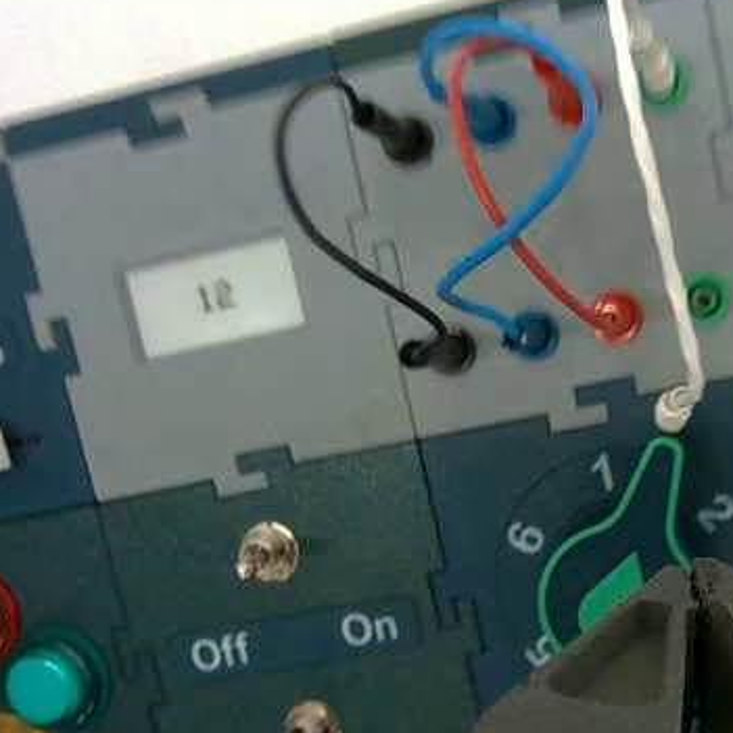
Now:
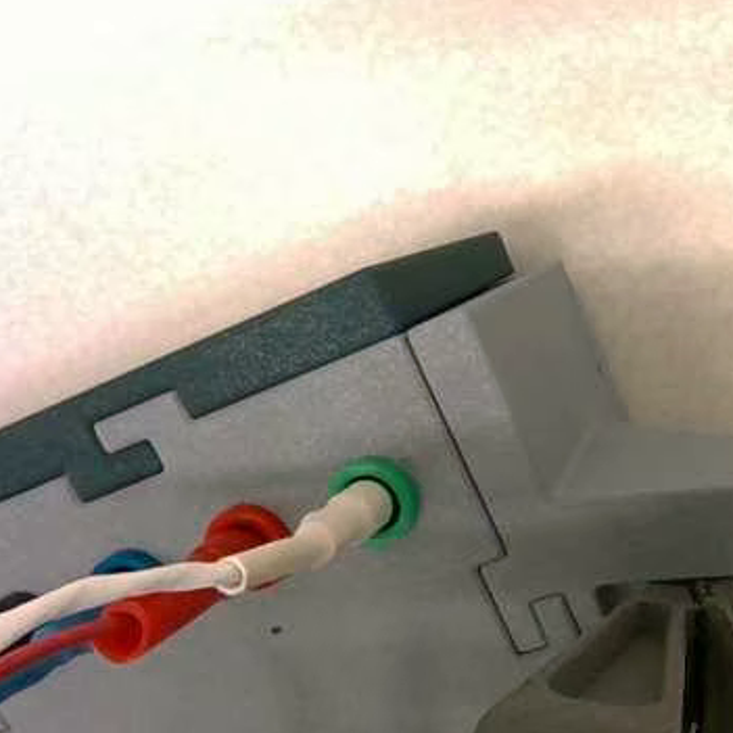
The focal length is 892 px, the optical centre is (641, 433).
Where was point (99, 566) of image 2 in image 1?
[472, 100]
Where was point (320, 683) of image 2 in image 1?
[590, 201]
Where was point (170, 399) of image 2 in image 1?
[551, 2]
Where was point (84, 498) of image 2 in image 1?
[474, 58]
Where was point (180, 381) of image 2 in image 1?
out of view
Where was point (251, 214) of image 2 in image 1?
hidden
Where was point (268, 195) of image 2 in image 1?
out of view
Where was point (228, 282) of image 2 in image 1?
hidden
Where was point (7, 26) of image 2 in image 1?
out of view
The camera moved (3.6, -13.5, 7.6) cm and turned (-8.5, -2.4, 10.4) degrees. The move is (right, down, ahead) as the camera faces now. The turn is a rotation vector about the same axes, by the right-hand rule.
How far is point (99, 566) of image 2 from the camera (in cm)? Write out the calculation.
Same point in image 1: (472, 100)
Lens distortion: small
With the camera's turn undone = (472, 100) rotated by (8.5, 2.4, -10.4) degrees = (427, -20)
Parallax in y = -20 - 566 = -586 px
Pixels from centre = -20 - 433 = -453 px
Depth = (focal length * move down - pixels from centre * move ahead) / parallax = (892 * (-13.5) - (-453) * 7.6) / (-586) = (-12042 - (-3442.8)) / (-586) = -8599.2 / (-586) = 14.7 cm
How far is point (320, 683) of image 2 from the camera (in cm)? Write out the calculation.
Same point in image 1: (590, 201)
Lens distortion: small
With the camera's turn undone = (590, 201) rotated by (8.5, 2.4, -10.4) degrees = (570, 65)
Parallax in y = 65 - 683 = -618 px
Pixels from centre = 65 - 433 = -368 px
Depth = (focal length * move down - pixels from centre * move ahead) / parallax = (892 * (-13.5) - (-368) * 7.6) / (-618) = (-12042 - (-2796.8)) / (-618) = -9245.2 / (-618) = 15.0 cm
